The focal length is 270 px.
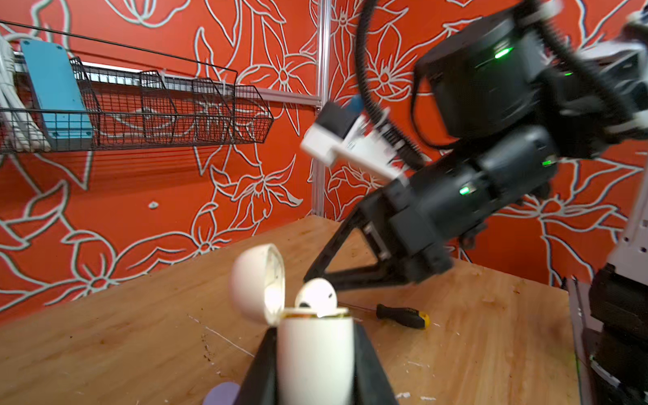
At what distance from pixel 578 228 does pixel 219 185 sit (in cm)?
87.2

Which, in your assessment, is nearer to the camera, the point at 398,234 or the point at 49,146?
the point at 398,234

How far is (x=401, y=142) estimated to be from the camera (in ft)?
0.763

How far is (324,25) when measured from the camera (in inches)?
36.02

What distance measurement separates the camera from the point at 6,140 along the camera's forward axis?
324 mm

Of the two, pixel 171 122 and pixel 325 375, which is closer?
pixel 325 375

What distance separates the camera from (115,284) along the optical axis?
1.907 ft

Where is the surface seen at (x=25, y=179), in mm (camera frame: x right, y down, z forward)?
(-510, -36, 443)

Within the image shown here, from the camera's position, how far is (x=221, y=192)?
0.749 metres

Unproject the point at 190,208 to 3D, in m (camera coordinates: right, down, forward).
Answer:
(-0.341, 0.011, 0.687)

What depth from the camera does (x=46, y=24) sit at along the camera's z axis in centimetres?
41.4

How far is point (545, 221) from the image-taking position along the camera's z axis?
0.684 metres

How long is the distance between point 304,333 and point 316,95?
975 millimetres

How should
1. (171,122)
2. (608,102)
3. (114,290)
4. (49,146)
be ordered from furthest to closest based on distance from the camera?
(171,122)
(114,290)
(49,146)
(608,102)

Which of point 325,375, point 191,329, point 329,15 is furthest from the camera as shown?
point 329,15

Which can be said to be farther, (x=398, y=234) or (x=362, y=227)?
(x=362, y=227)

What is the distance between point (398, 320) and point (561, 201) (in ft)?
1.609

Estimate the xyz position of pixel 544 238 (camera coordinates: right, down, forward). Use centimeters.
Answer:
(53.0, 7.9, 69.1)

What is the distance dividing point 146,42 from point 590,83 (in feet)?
2.244

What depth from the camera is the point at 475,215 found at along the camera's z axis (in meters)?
0.210

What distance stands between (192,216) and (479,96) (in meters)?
0.683

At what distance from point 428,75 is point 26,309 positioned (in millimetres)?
718

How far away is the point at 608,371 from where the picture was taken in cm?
39.9
